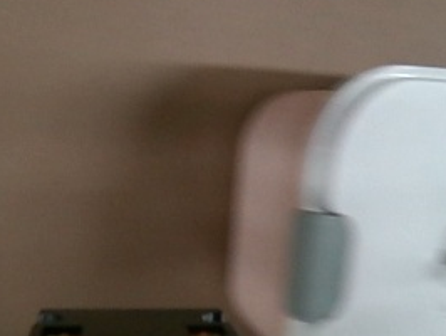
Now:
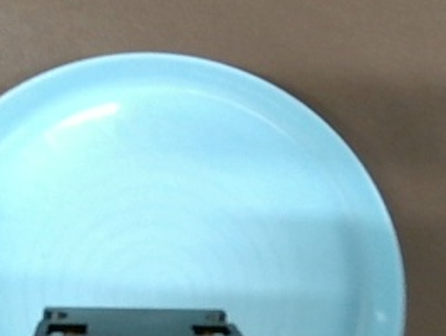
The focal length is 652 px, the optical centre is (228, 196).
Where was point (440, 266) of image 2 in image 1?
out of view
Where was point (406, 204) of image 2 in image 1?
out of view
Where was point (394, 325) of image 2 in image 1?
out of view
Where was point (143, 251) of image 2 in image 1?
out of view
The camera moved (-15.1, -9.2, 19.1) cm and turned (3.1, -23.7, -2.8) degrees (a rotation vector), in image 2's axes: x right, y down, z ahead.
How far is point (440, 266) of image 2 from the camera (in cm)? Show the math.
In image 1: out of view, so can't triangulate
Estimated depth ≈ 25.8 cm
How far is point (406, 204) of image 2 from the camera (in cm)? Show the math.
In image 1: out of view, so can't triangulate
Estimated depth ≈ 25.3 cm
